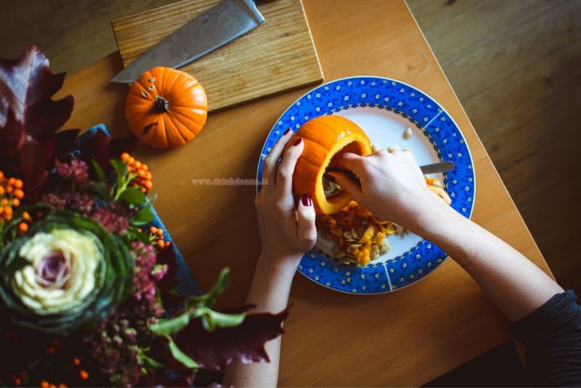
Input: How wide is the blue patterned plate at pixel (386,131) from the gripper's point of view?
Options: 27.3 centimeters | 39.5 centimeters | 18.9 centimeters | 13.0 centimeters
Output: 27.3 centimeters
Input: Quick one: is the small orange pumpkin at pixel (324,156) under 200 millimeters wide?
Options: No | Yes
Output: Yes
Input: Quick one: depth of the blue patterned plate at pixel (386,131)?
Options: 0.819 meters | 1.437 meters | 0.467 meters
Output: 0.819 meters
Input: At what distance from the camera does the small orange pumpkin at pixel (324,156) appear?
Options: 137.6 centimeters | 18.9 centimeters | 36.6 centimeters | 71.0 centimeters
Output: 71.0 centimeters
